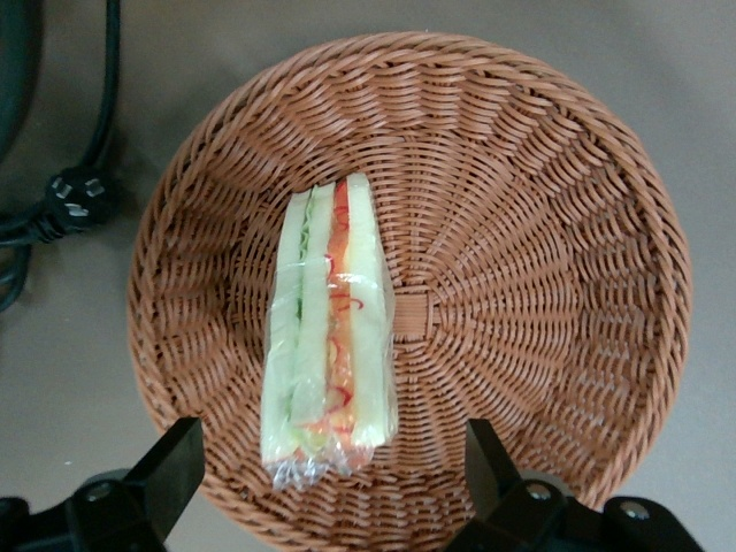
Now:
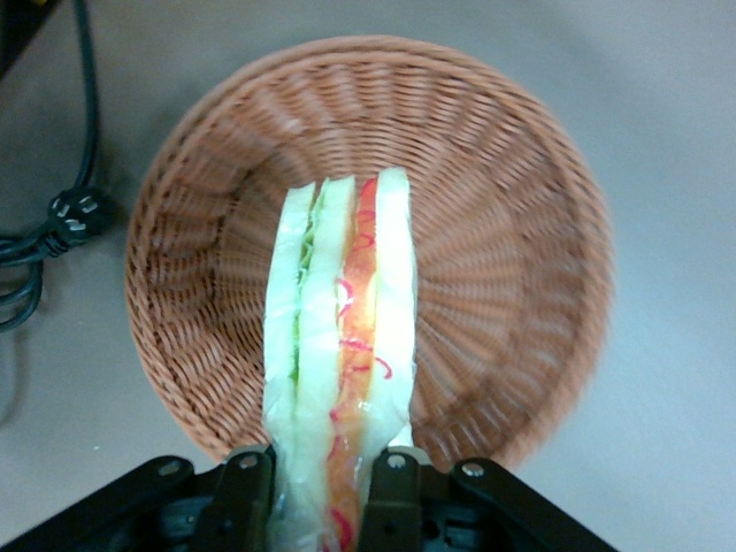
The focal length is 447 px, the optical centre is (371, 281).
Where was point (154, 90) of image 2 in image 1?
[185, 68]
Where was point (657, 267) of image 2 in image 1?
[714, 326]
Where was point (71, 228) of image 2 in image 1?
[71, 213]
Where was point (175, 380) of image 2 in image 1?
[173, 402]
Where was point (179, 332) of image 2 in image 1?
[184, 347]
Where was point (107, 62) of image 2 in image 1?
[135, 30]
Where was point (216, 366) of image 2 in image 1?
[220, 387]
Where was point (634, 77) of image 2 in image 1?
[715, 119]
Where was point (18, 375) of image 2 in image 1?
out of view
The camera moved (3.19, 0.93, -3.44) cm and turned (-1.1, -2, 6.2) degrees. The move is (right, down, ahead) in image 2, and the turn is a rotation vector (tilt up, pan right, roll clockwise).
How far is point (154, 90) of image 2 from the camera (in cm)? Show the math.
Match in image 1: (185, 68)
Lens distortion: small
With the camera's turn undone = (185, 68) rotated by (1.1, 2, -6.2) degrees = (179, 81)
Disparity in x = 179 - 154 = 25 px
Pixels from centre = 179 - 371 = -192 px
Depth = (focal length · move right - pixels from centre · move ahead) / disparity = (447 · 3.19 - (-192) · (-3.44)) / 25 = (1425.93 - 660.48) / 25 = 765.45 / 25 = 30.6 cm
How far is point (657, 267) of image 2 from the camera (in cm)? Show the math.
Match in image 1: (714, 326)
Lens distortion: small
With the camera's turn undone = (714, 326) rotated by (1.1, 2, -6.2) degrees = (742, 279)
Disparity in x = 742 - 657 = 85 px
Pixels from centre = 742 - 371 = 371 px
Depth = (focal length · move right - pixels from centre · move ahead) / disparity = (447 · 3.19 - 371 · (-3.44)) / 85 = (1425.93 - (-1276.24)) / 85 = 2702.17 / 85 = 31.8 cm
